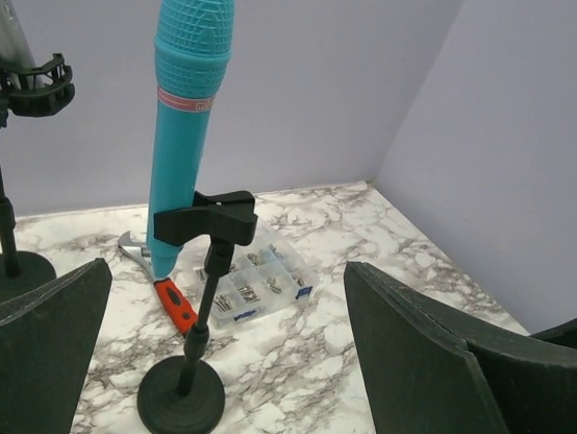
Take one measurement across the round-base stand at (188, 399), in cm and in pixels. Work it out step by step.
Real size ~ 10.7 cm
Edges: (138, 399), (224, 399)
Size in the image = 224 - 138 = 86 px
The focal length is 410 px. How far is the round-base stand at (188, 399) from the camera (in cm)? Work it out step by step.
Depth = focal length * real size / size in the image = 410 * 10.7 / 86 = 51.0 cm
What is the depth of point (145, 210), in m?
0.782
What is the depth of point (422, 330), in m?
0.086
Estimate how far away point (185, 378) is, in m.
0.475
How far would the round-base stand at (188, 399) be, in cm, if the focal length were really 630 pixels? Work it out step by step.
Depth = focal length * real size / size in the image = 630 * 10.7 / 86 = 78.4 cm
